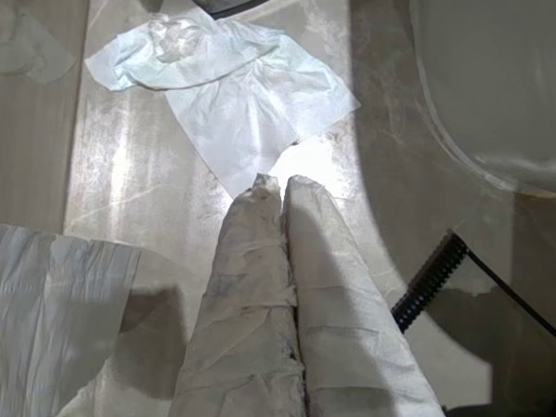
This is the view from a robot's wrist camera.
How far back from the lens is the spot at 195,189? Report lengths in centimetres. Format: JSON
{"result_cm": 62.9}

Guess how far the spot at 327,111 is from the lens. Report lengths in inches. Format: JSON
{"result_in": 25.5}

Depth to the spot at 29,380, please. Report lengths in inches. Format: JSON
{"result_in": 10.7}

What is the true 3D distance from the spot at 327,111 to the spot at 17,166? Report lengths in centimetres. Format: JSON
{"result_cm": 31.9}

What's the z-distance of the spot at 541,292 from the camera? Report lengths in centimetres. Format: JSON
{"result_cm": 66.3}

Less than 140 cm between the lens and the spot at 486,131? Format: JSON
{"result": true}

